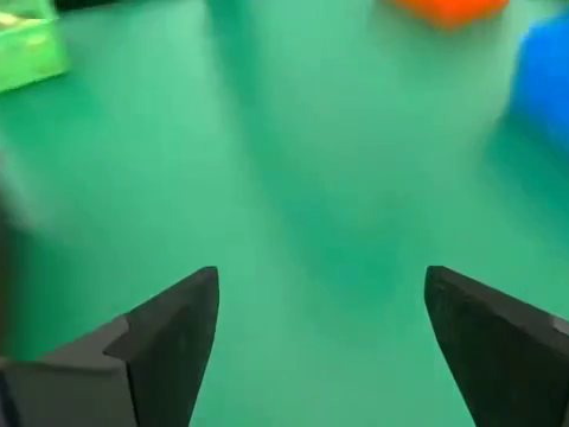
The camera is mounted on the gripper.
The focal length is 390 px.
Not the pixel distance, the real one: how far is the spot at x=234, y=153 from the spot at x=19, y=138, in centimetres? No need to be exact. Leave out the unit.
18
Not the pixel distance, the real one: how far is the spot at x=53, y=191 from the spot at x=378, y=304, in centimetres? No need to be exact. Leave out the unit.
24
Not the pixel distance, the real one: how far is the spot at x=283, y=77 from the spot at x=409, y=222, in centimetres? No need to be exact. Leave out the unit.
19
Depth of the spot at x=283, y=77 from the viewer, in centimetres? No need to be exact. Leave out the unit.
37
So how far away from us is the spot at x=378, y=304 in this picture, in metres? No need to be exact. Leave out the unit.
0.22
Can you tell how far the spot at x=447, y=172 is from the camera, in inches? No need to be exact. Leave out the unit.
11
